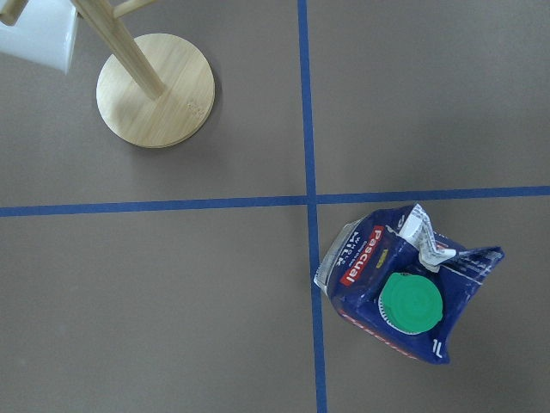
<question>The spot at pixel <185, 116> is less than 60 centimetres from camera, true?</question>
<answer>yes</answer>
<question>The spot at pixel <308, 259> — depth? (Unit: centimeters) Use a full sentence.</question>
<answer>Relative to the camera, the spot at pixel <308, 259> sits at a depth of 41.7 centimetres.</answer>
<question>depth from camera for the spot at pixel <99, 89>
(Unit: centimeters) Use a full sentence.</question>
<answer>The camera sees the spot at pixel <99, 89> at a depth of 43.1 centimetres.</answer>
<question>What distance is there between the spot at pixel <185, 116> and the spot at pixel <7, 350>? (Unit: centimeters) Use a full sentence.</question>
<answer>A straight line from the spot at pixel <185, 116> to the spot at pixel <7, 350> would be 30.6 centimetres long.</answer>
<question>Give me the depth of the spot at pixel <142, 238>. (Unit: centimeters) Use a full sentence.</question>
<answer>In camera coordinates, the spot at pixel <142, 238> has a depth of 42.4 centimetres.</answer>
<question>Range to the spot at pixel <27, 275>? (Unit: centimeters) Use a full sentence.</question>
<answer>The image puts the spot at pixel <27, 275> at a depth of 42.2 centimetres.</answer>
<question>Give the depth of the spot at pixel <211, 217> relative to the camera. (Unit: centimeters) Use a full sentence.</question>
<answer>The camera depth at the spot at pixel <211, 217> is 42.5 centimetres.</answer>
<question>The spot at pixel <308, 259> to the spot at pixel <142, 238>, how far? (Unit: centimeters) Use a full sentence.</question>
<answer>A straight line from the spot at pixel <308, 259> to the spot at pixel <142, 238> would be 17.8 centimetres long.</answer>
